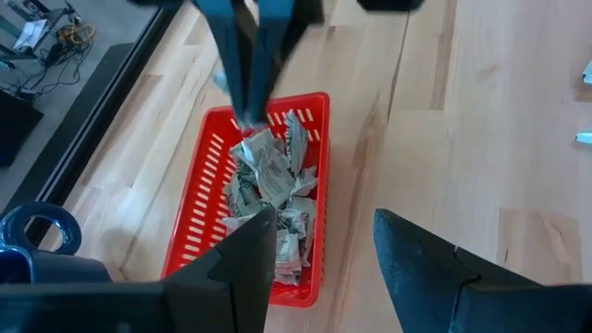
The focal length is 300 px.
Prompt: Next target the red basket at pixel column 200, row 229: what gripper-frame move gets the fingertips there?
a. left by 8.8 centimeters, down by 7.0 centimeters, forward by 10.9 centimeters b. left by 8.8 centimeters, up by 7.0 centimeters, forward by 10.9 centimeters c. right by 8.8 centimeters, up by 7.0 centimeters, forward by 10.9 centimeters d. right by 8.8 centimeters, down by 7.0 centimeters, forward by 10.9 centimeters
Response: a

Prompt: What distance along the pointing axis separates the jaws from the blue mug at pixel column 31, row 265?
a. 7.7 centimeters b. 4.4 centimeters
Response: a

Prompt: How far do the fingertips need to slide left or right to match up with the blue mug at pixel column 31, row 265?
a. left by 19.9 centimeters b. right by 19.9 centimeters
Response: a

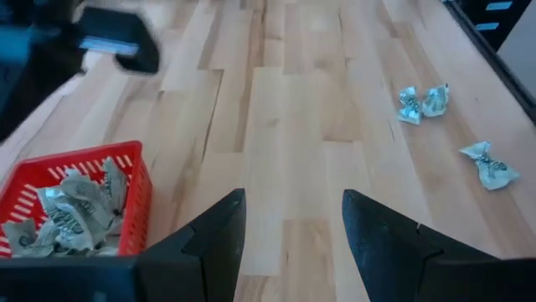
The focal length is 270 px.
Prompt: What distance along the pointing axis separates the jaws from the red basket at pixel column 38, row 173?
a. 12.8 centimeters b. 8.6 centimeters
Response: a

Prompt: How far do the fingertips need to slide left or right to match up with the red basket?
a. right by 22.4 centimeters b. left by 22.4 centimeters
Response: b

